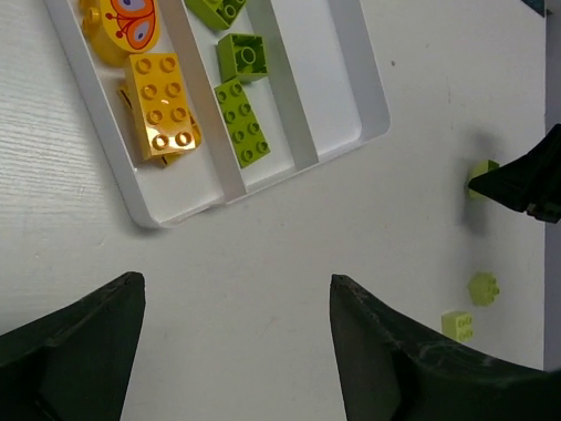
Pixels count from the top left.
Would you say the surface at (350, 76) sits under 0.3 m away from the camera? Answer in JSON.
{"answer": false}
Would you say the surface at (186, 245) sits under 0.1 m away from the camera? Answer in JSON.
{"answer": false}
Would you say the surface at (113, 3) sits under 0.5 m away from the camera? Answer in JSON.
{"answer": true}
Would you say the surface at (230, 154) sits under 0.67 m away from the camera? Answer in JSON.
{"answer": true}
